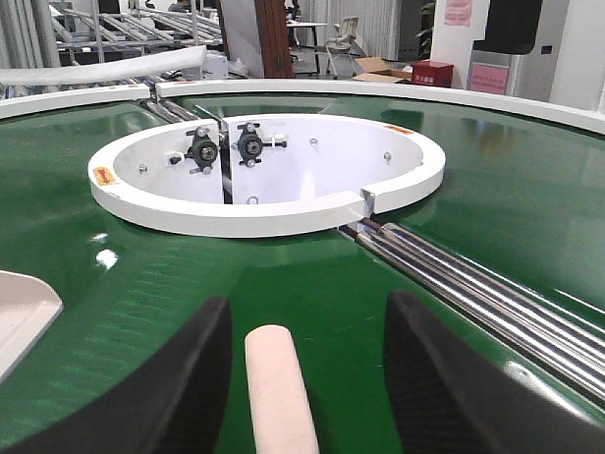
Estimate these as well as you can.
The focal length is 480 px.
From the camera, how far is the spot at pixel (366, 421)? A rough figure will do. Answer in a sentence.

In this image, the depth of the spot at pixel (366, 421) is roughly 39cm.

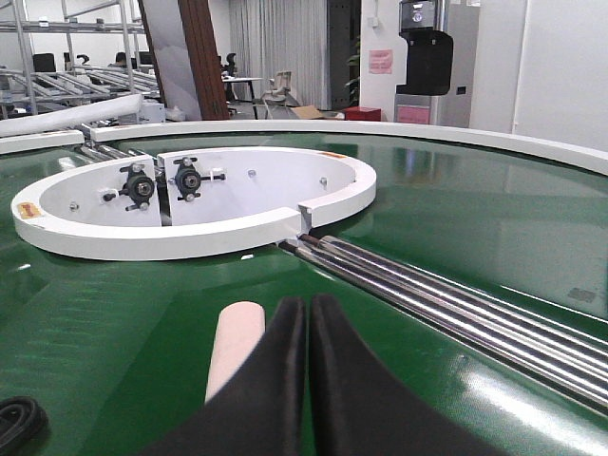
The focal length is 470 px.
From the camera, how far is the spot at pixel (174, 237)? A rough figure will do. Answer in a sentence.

In this image, the depth of the spot at pixel (174, 237) is roughly 60cm.

